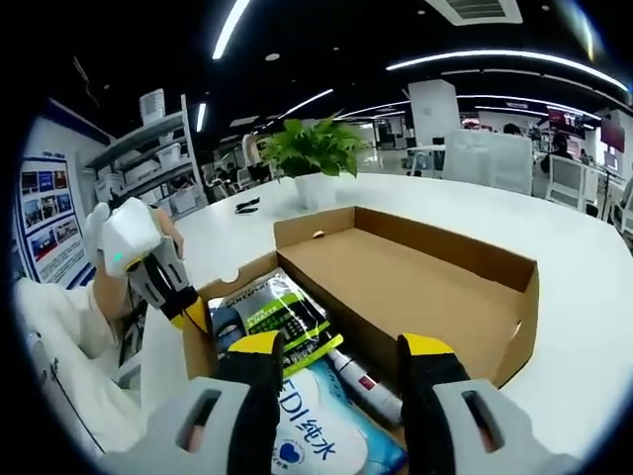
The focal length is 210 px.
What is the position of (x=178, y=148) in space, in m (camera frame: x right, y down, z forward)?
(-1.743, -1.053, 1.709)

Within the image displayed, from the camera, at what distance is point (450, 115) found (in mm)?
3578

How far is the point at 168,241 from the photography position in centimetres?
18.4

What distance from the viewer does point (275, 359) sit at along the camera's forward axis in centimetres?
8.0

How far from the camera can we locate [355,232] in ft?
1.140

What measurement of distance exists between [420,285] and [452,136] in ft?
3.127

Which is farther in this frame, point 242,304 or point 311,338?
point 242,304

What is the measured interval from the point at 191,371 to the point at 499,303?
29.6 cm

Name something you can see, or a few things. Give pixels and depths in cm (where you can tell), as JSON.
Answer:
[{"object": "potted plant", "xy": [312, 148], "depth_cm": 61.0}, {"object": "wipes pack", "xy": [316, 426]}, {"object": "lid", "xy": [415, 287], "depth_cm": 19.2}]

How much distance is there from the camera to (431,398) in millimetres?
49

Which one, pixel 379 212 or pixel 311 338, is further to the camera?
pixel 379 212

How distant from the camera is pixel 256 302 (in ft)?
0.744

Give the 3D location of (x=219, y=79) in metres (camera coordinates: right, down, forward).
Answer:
(-1.852, -2.657, 2.244)

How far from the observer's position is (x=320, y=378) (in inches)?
5.52

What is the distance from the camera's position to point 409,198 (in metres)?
0.673

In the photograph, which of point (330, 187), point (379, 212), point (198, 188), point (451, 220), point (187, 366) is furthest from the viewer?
point (198, 188)

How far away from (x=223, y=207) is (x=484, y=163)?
1.489 meters

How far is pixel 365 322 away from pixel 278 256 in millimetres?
171
